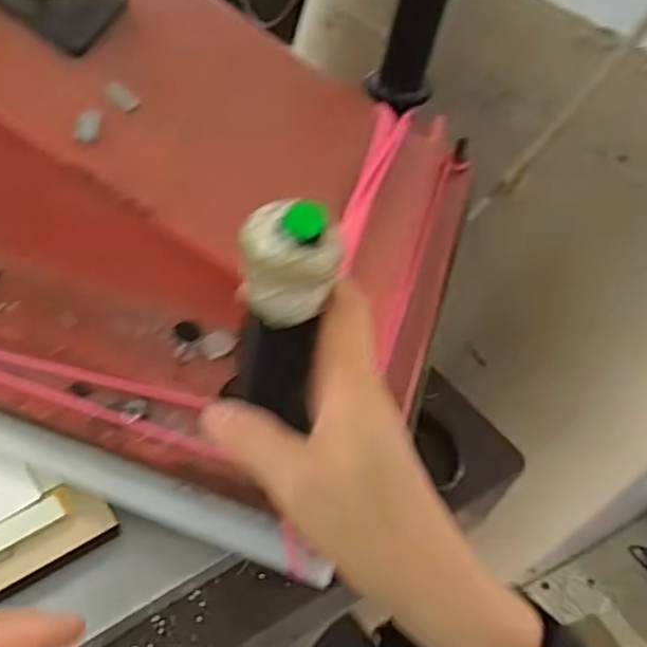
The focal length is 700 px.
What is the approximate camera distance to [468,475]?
577 mm

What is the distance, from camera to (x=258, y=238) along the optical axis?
0.899 feet

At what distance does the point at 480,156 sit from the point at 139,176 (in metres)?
0.438

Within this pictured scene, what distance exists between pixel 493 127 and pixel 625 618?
48.23 inches

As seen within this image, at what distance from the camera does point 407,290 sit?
49.6 cm

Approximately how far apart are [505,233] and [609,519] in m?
1.089

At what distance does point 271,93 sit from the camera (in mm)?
467

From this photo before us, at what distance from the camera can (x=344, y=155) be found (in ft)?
1.552

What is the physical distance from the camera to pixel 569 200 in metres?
0.717

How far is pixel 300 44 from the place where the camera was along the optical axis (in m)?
0.894

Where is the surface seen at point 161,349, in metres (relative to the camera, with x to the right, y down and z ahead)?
(-0.105, 0.017, 0.430)

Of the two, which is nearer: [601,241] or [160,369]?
[160,369]

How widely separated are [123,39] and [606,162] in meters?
0.428

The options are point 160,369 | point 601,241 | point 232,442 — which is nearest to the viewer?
point 232,442

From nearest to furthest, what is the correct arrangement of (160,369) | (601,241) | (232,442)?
(232,442)
(160,369)
(601,241)

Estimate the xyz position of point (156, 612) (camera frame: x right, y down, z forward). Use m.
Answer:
(-0.113, 0.196, 0.447)

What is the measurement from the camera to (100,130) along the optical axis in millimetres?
378

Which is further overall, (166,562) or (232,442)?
(166,562)

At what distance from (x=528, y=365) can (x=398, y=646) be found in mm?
552

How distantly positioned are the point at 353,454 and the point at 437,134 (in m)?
0.348

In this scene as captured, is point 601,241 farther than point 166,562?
Yes

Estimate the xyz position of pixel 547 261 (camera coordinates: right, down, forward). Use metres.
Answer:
(0.196, -0.055, 0.760)

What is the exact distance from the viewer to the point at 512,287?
78.9 centimetres
